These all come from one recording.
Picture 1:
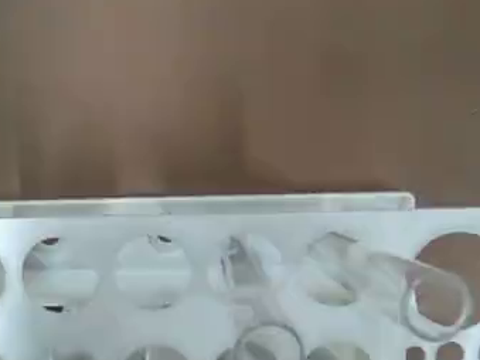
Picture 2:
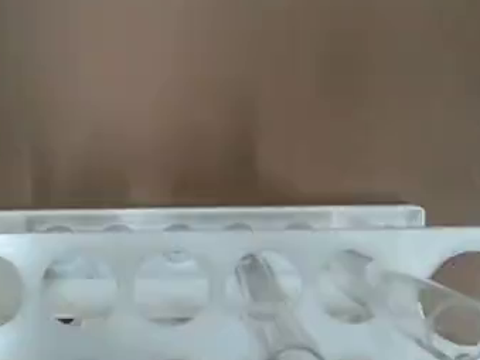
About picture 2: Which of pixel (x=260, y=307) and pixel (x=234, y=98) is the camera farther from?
pixel (x=234, y=98)
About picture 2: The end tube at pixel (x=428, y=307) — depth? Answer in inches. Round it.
7 inches
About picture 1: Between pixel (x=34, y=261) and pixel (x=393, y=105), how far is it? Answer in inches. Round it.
7 inches
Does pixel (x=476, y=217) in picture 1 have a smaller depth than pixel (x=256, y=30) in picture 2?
yes
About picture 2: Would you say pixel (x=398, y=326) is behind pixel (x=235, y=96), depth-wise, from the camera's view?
no
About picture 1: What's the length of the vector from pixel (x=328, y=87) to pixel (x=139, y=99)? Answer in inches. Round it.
3 inches
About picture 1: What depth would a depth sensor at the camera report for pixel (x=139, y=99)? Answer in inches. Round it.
10 inches
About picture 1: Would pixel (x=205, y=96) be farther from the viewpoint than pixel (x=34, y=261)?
yes
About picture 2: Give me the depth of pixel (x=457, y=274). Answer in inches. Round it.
11 inches
